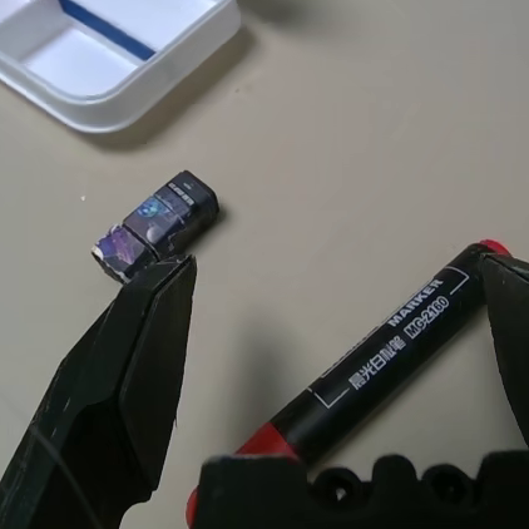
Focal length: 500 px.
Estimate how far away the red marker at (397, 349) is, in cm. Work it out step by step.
Real size ≈ 1.7 cm
Edges: (378, 327), (415, 370)
Apparent size = √((415 − 378)² + (370 − 327)²) = 57 px
Distance = focal length × real size ÷ apparent size = 500 × 1.7 ÷ 57 = 14.9 cm
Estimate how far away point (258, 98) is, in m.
0.204
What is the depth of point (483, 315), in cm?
16.5
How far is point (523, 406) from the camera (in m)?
0.097
